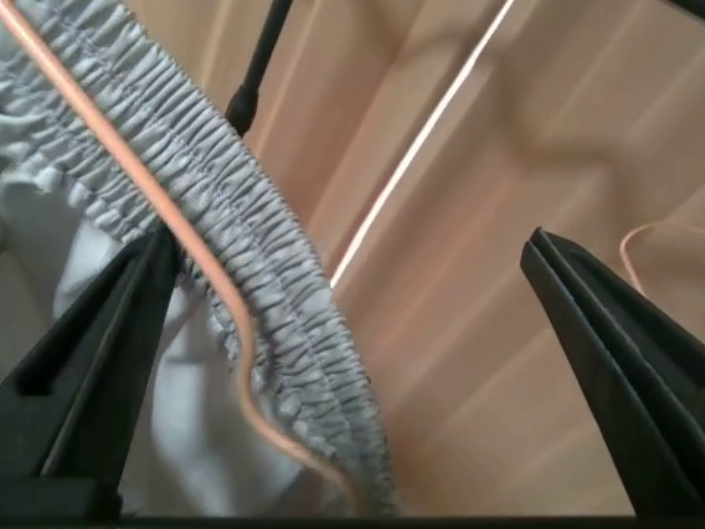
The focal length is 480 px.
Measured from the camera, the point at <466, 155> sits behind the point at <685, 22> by 15.9 cm.
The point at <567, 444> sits 64.2 cm from the camera.
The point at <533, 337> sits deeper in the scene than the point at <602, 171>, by 12.3 cm.
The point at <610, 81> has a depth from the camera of 46.6 cm.
